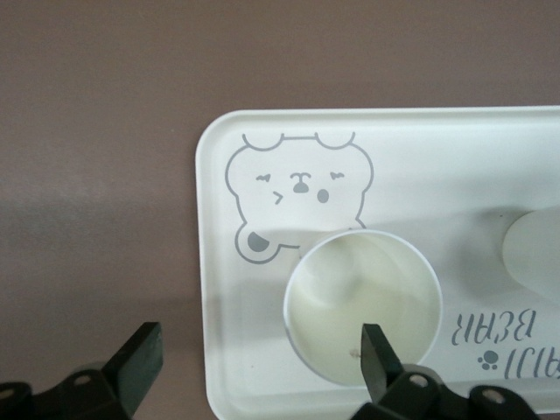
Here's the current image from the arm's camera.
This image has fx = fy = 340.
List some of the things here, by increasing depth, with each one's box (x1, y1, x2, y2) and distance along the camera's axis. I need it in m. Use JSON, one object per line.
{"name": "white cup", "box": [502, 206, 560, 304], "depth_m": 0.222}
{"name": "white cup", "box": [284, 229, 443, 385], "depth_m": 0.241}
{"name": "white tray", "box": [196, 107, 560, 420], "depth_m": 0.243}

